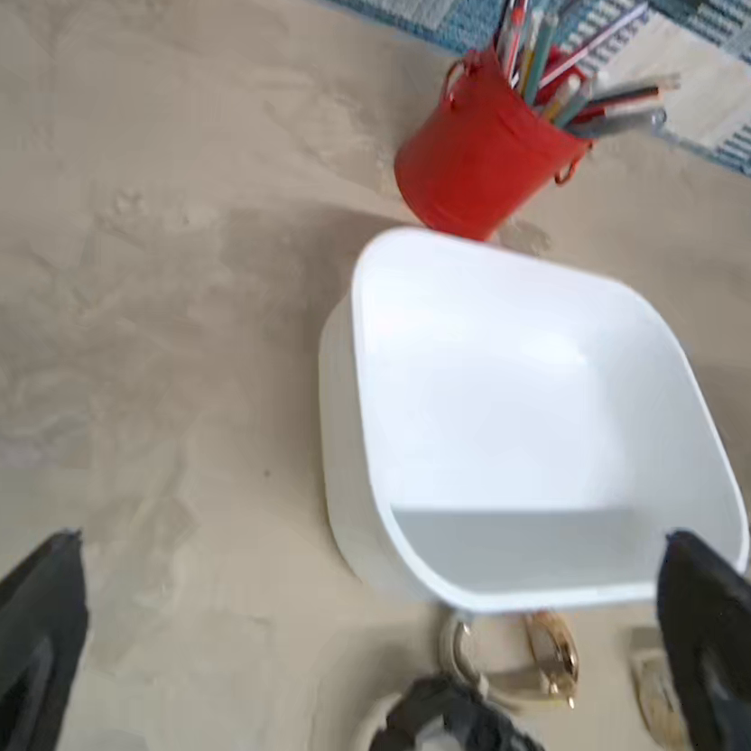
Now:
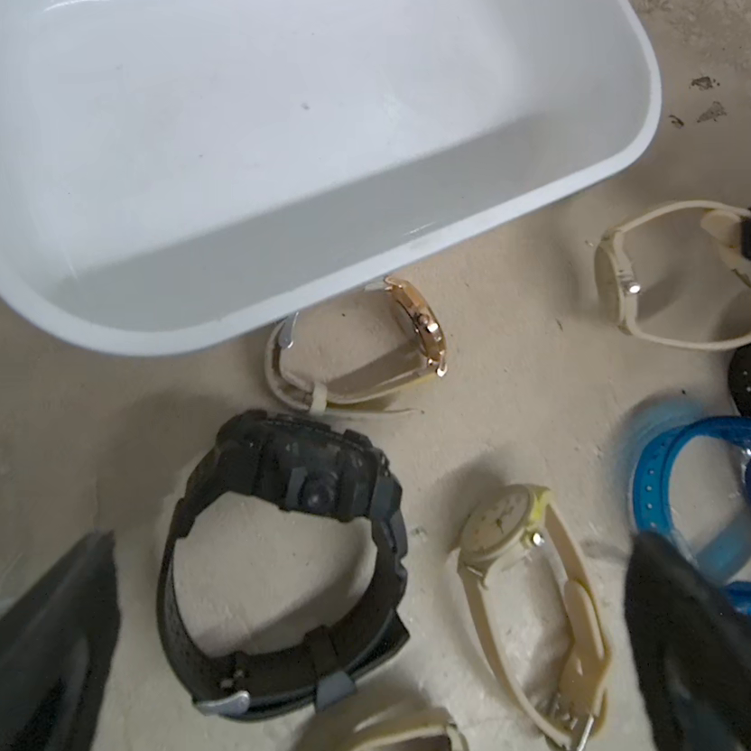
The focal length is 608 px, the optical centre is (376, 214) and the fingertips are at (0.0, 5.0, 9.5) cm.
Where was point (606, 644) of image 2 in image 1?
out of view
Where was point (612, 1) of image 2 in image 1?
[713, 448]
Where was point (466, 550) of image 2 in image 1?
out of view
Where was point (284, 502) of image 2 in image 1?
out of view
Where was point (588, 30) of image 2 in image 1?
[688, 461]
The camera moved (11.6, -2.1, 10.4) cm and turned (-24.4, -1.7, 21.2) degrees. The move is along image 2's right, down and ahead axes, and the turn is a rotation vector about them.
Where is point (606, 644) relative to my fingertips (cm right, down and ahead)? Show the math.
Same point in image 1: out of view, so can't triangulate
Estimated depth ~ 19.9 cm
Right of the camera ~ 7.6 cm
Down from the camera ~ 13.3 cm
From the fingertips = (right, down, depth) - fingertips = (7.6, 13.3, 19.9) - (0.0, 5.0, 9.5) = (7.6, 8.3, 10.4) cm
Between the fingers? no
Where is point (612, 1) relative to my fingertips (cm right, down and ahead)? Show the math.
Same point in image 1: (713, 448)
Lens distortion: small
With the camera's turn undone = (713, 448) rotated by (24.4, 1.7, -21.2) degrees = (742, 48)
Parallax in x = 742 - 612 = 130 px
Pixels from centre = 742 - 376 = 366 px
Depth = (focal length * move right - pixels from centre * move ahead) / parallax = (608 * 11.6 - 366 * 10.4) / 130 = (7052.8 - 3806.4) / 130 = 3246.4 / 130 = 25.0 cm
Right of the camera ~ 9.7 cm
Down from the camera ~ -8.2 cm
From the fingertips = (right, down, depth) - fingertips = (9.7, -8.2, 25.0) - (0.0, 5.0, 9.5) = (9.7, -13.2, 15.5) cm
Between the fingers? no
